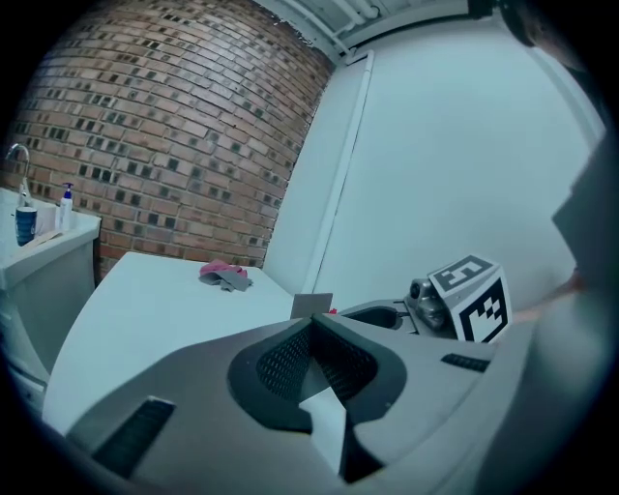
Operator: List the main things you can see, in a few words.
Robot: Gripper, marker cube, crumpled cloth, table, sink, faucet, pump bottle, cup, walls
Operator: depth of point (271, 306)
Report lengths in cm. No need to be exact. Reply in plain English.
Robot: That's 43 cm.
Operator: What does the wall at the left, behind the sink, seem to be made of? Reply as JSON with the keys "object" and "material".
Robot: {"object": "wall", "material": "brick"}
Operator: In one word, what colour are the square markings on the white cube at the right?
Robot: Black
